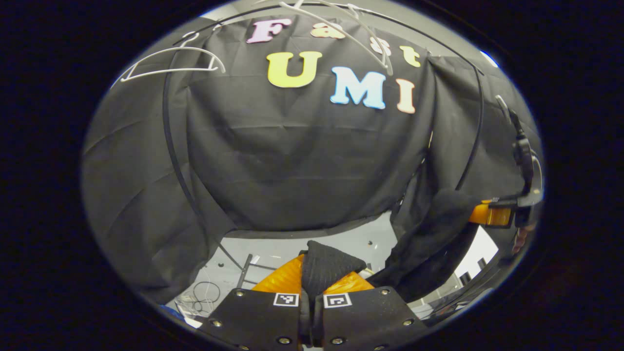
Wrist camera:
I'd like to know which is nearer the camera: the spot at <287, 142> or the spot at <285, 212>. the spot at <287, 142>
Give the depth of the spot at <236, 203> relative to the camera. approx. 99.3 centimeters
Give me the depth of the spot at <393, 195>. approx. 125.1 centimeters
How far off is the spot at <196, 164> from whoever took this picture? approx. 81.2 centimeters
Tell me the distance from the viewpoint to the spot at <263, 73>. approx. 66.6 centimeters
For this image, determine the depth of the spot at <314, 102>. approx. 78.7 centimeters
